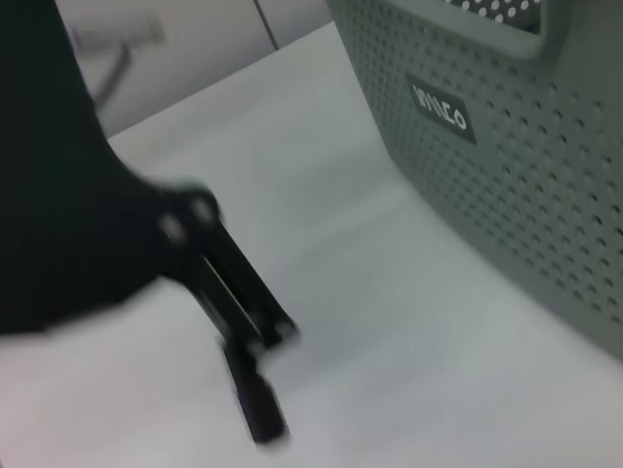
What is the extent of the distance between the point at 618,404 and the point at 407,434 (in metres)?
0.087

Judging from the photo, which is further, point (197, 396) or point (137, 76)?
point (137, 76)

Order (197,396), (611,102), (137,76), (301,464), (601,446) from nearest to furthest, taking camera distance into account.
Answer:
(611,102) < (601,446) < (301,464) < (197,396) < (137,76)

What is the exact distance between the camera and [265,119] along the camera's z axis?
0.617 meters

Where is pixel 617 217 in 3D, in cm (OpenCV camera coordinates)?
(10.0, -0.6, 25.4)

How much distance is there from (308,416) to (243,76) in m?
0.402

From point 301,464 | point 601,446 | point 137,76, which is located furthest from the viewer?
point 137,76

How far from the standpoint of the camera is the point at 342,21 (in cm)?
41.2

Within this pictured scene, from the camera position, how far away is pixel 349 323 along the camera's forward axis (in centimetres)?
40.3

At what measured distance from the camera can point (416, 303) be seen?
396mm

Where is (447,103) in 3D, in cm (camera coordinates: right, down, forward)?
(5.6, -5.4, 32.5)

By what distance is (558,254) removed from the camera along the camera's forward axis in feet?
1.012

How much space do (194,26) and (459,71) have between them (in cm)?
45.8

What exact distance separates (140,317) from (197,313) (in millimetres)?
41

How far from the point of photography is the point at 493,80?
0.900 feet

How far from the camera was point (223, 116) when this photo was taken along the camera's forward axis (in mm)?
648

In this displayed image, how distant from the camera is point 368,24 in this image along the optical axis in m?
0.368

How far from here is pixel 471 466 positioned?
0.313 m

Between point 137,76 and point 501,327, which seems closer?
point 501,327

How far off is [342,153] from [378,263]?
0.416ft

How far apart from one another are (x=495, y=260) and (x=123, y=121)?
1.472 feet

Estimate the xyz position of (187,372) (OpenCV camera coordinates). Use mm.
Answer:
(-66, 73, 424)
